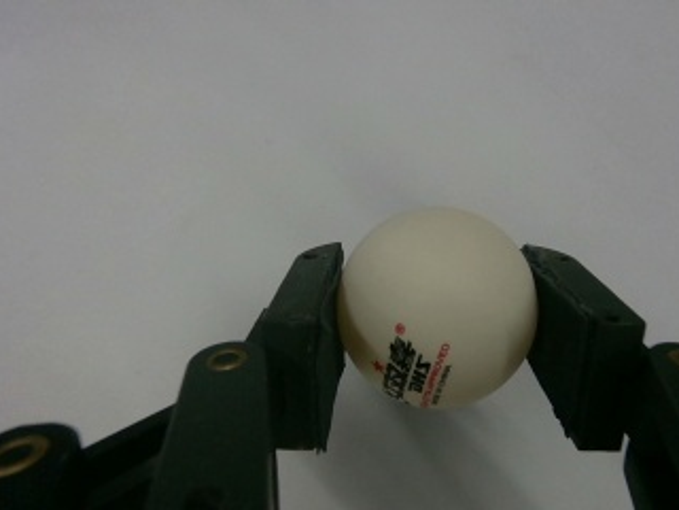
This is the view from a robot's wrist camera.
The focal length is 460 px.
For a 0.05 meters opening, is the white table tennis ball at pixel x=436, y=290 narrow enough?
yes
